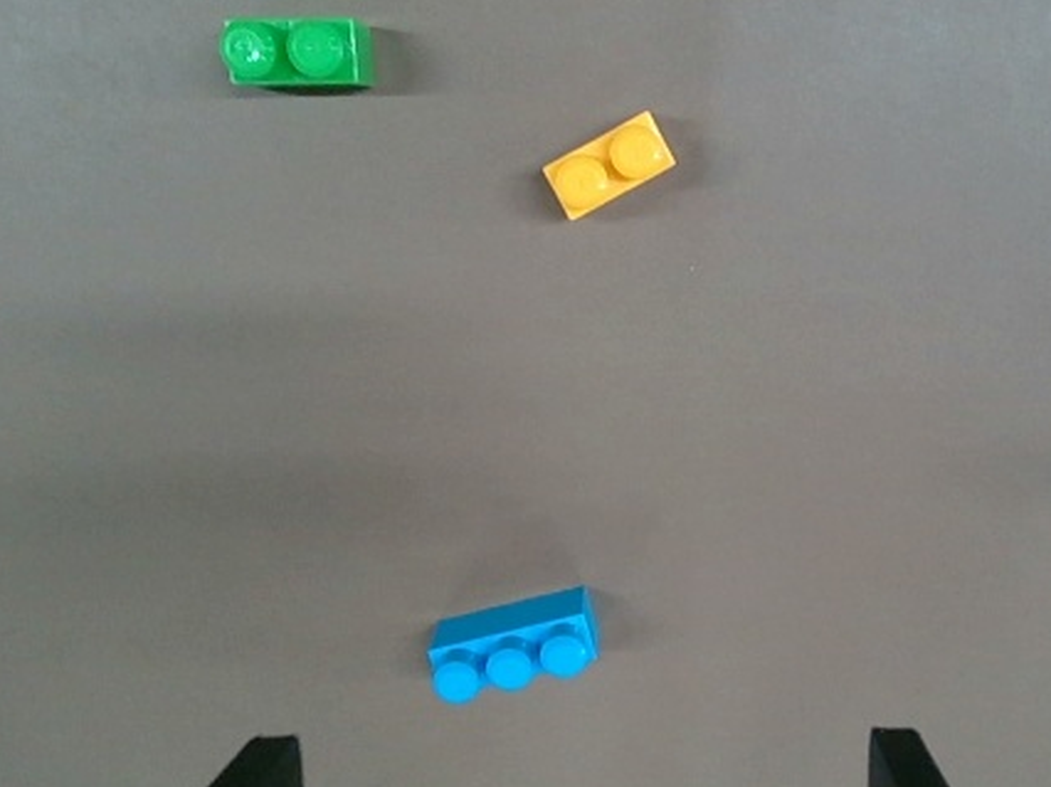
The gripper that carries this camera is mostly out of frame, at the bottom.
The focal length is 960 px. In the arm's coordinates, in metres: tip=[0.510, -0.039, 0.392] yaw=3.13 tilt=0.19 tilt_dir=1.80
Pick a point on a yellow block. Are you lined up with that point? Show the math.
Yellow block: pixel (603, 168)
Going straight down, the gripper lands at: (601, 311)
Error right in the image: about 0.003 m
Error up in the image: about 0.082 m
Image right, in the arm's axes = (cos(yaw), sin(yaw)) = (cos(3.13), sin(3.13)) = (-1.000, 0.012)
Image up, in the arm's axes = (-sin(yaw), cos(yaw)) = (-0.012, -1.000)
Move = error right * image right + error up * image up = 0.003 * (-1.000, 0.012) + 0.082 * (-0.012, -1.000) = (-0.004, -0.082) m
New position = tip + move = (0.510, -0.039) + (-0.004, -0.082) = (0.506, -0.121) m
Distance to move = sqrt((-0.004)^2 + (-0.082)^2) = 0.082 m
Lined up (within 0.02 m)? 0.082 >= 0.02, so no
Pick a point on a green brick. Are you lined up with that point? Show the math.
Green brick: pixel (267, 50)
Going straight down, the gripper lands at: (601, 311)
Error right in the image: about -0.155 m
Error up in the image: about 0.141 m
Image right, in the arm's axes = (cos(yaw), sin(yaw)) = (cos(3.13), sin(3.13)) = (-1.000, 0.012)
Image up, in the arm's axes = (-sin(yaw), cos(yaw)) = (-0.012, -1.000)
Move = error right * image right + error up * image up = -0.155 * (-1.000, 0.012) + 0.141 * (-0.012, -1.000) = (0.153, -0.143) m
New position = tip + move = (0.510, -0.039) + (0.153, -0.143) = (0.663, -0.182) m
Distance to move = sqrt(0.153^2 + (-0.143)^2) = 0.209 m
Lined up (within 0.02 m)? 0.209 >= 0.02, so no
